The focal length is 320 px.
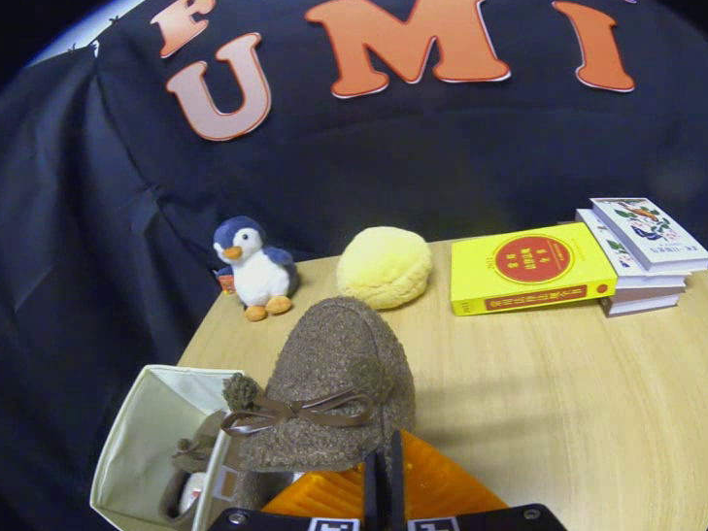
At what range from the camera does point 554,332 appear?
0.384 meters

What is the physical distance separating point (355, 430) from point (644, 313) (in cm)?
49.7

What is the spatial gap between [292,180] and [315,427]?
2.455ft

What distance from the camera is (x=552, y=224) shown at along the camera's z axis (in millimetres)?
632

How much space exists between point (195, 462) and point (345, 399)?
12.60 inches

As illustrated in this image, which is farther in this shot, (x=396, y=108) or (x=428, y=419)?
(x=396, y=108)

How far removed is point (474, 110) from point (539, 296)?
0.438 meters

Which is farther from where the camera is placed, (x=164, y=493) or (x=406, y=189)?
(x=406, y=189)

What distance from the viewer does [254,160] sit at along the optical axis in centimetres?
76.5

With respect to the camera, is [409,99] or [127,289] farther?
[127,289]

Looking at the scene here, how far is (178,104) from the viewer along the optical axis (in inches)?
26.83

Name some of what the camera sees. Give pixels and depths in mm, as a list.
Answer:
- penguin plush [254, 269]: 623 mm
- brown fuzzy shoe [333, 381]: 144 mm
- round yellow plush [384, 266]: 497 mm
- yellow book [531, 272]: 433 mm
- wooden table [580, 409]: 274 mm
- open cream storage box [145, 429]: 303 mm

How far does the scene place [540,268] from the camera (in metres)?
0.432

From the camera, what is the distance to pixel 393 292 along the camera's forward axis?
50.7cm

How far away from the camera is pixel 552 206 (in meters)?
0.606

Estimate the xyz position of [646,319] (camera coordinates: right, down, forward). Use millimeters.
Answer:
(443, 77, 326)

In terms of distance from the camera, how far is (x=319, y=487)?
8.1cm

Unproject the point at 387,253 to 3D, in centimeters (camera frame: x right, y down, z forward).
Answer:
(5.3, -2.2, 50.0)
